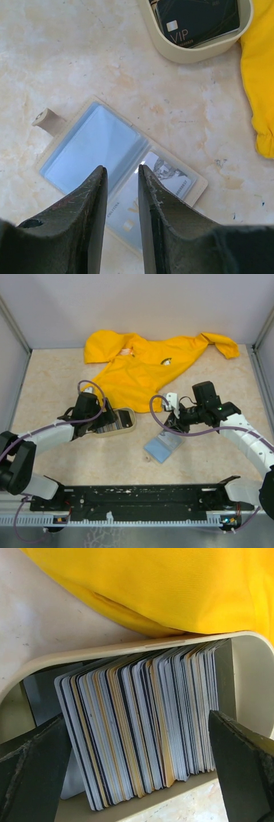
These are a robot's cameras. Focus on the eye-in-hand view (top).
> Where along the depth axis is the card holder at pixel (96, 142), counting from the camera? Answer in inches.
The depth is 11.1 inches.
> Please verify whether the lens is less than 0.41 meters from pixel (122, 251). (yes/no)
yes
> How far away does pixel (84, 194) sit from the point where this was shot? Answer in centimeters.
I'd say 10.1 centimeters.
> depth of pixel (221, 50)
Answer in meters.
Depth: 0.285 meters.
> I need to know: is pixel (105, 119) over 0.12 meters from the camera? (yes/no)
yes
